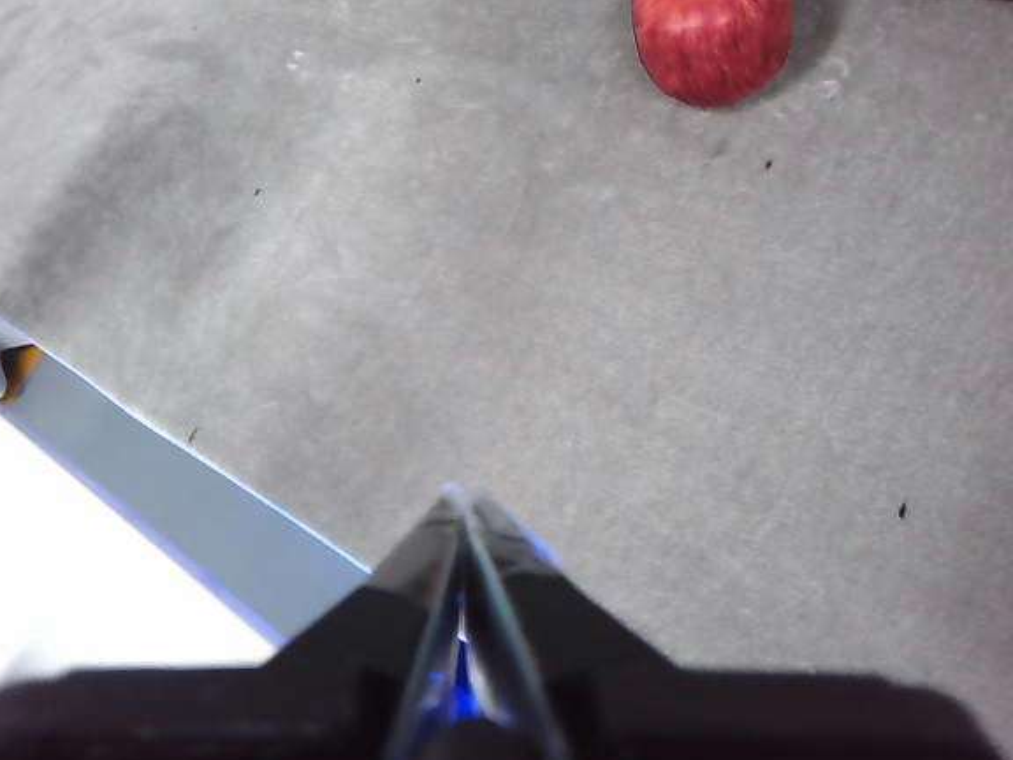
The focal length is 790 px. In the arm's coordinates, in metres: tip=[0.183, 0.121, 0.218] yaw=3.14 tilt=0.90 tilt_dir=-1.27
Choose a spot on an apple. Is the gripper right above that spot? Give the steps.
Apple: at (709, 0)
Going straight down, the gripper lands at: (646, 660)
Offset right in the image ≈ 0.063 m
Offset up in the image ≈ 0.252 m
Image right, in the arm's axes = (cos(yaw), sin(yaw)) = (cos(3.14), sin(3.14)) = (-1.000, 0.002)
Image up, in the arm's axes = (-sin(yaw), cos(yaw)) = (-0.002, -1.000)
Move = offset right × image right + offset up × image up = 0.063 × (-1.000, 0.002) + 0.252 × (-0.002, -1.000) = (-0.064, -0.252) m
New position = tip + move = (0.183, 0.121) + (-0.064, -0.252) = (0.119, -0.131) m
Length of the move = √((-0.064)² + (-0.252)²) = 0.260 m
Lined up (within 0.02 m)? 0.260 ≥ 0.02, so no
